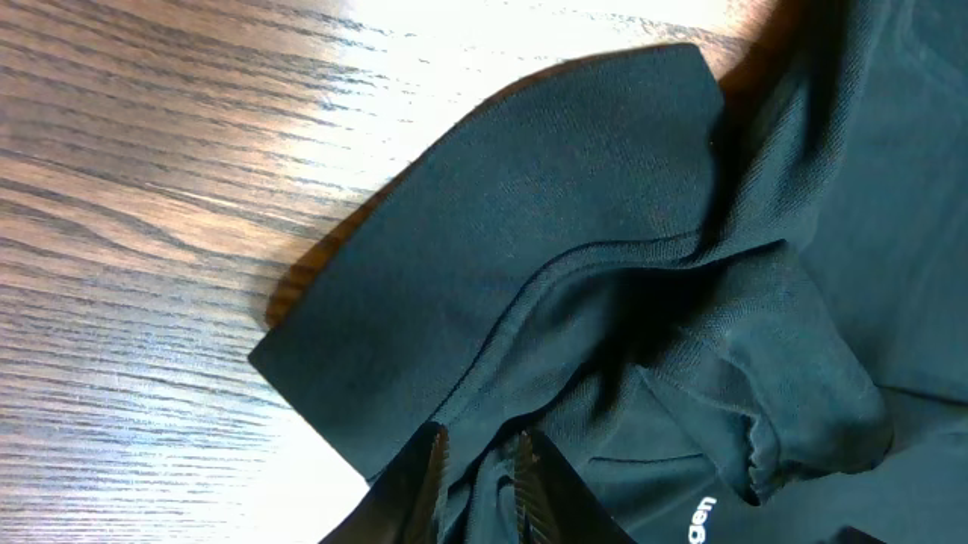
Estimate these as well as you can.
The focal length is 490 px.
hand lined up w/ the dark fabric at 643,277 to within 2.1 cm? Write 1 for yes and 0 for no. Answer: 0
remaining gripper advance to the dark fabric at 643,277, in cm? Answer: 7.3 cm
